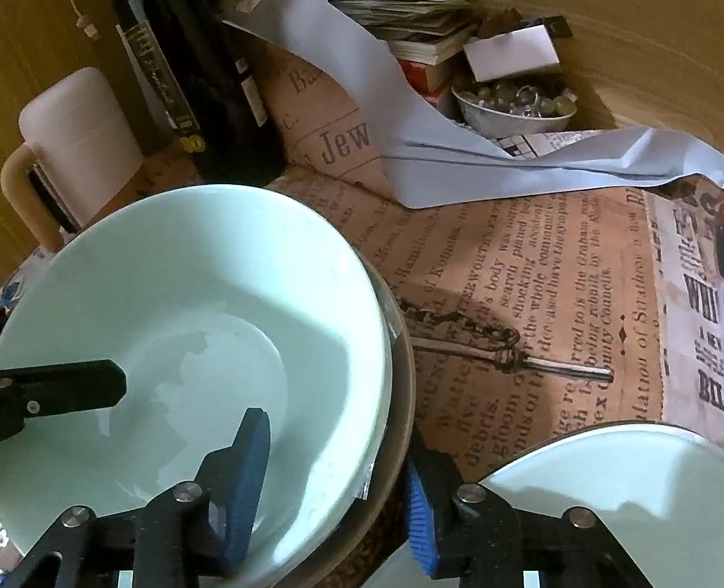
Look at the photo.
Prompt: Determine whether the spot at (x=572, y=242) or the spot at (x=321, y=376) is closer to the camera. Format: JSON
Response: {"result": "spot at (x=321, y=376)"}

Prompt: Roughly how far is the spot at (x=327, y=363) from the spot at (x=321, y=376) in the actual scene? (Unit: millimetres) Format: JSON
Response: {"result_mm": 6}

Prompt: Looking at this photo, is the spot at (x=327, y=363) or the spot at (x=187, y=334) farther from where the picture was taken? Format: JSON
Response: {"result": "spot at (x=187, y=334)"}

Prompt: what depth is the spot at (x=442, y=61) at
(Unit: millimetres) Format: JSON
Response: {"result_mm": 256}

Prompt: For the log: distance between the spot at (x=187, y=334) and the spot at (x=2, y=368)? (Unit: millimetres) Format: JSON
Response: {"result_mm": 87}

Prompt: How far off is the spot at (x=213, y=175) from whoever took this picture? (Unit: millimetres) Format: JSON
Response: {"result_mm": 272}

Prompt: Estimate, in the real 3D scene, the distance from the spot at (x=213, y=175) to the spot at (x=442, y=61). (Unit: millimetres) Format: JSON
Response: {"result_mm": 203}

